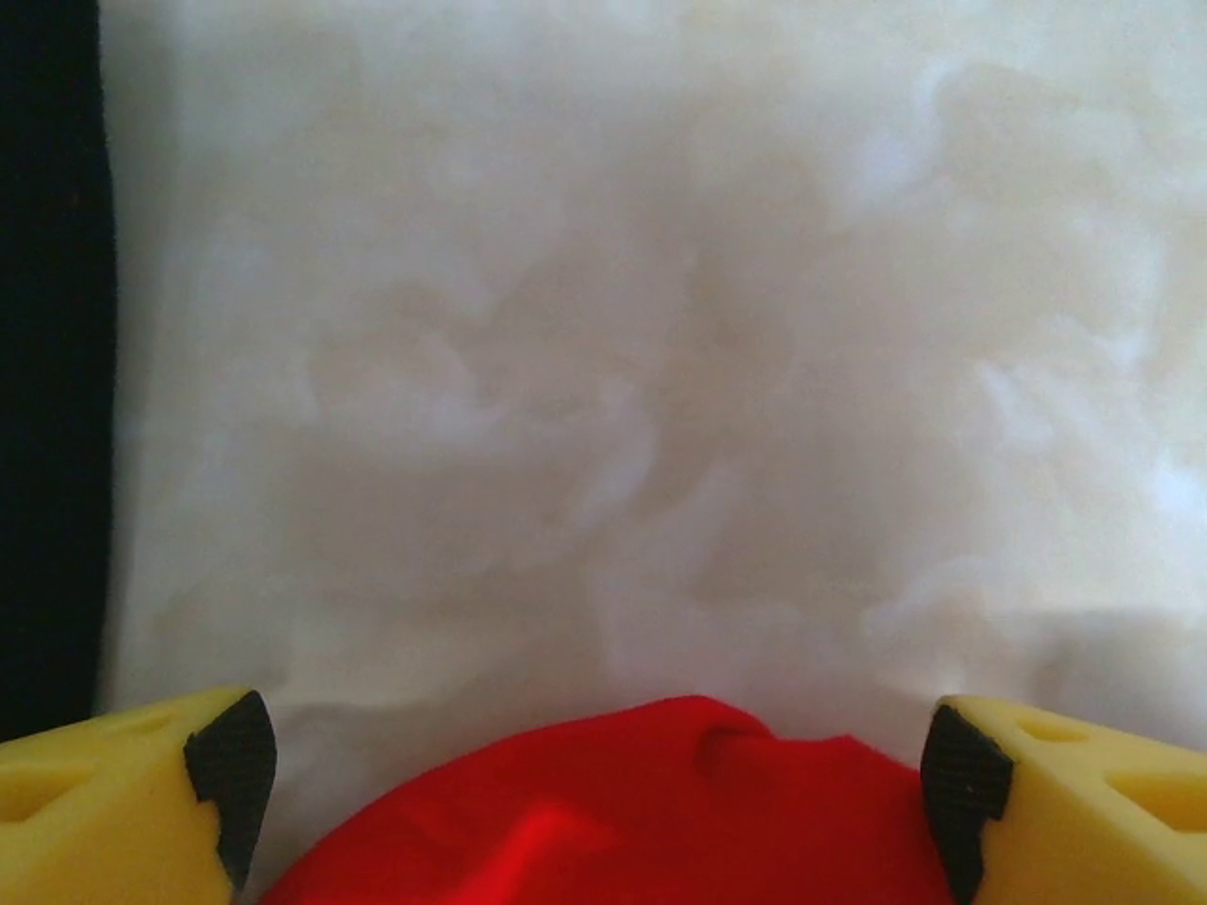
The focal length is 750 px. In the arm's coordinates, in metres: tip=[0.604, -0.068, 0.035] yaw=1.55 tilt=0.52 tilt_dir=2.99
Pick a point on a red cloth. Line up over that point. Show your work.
Red cloth: at (672, 802)
Spot straight below the gripper: (593, 714)
Gap right in the image ~ 0.010 m
Gap up in the image ~ -0.010 m
Image right, in the arm's axes = (cos(yaw), sin(yaw)) = (cos(1.55), sin(1.55)) = (0.021, 1.000)
Image up, in the arm's axes = (-sin(yaw), cos(yaw)) = (-1.000, 0.021)
Move = gap right * image right + gap up * image up = 0.010 * (0.021, 1.000) + (-0.010) * (-1.000, 0.021) = (0.010, 0.010) m
New position = tip + move = (0.604, -0.068) + (0.010, 0.010) = (0.614, -0.058) m
Distance to move = sqrt(0.010**2 + 0.010**2) = 0.014 m
Lined up to begin with (within 0.02 m)? 0.014 < 0.02, so yes
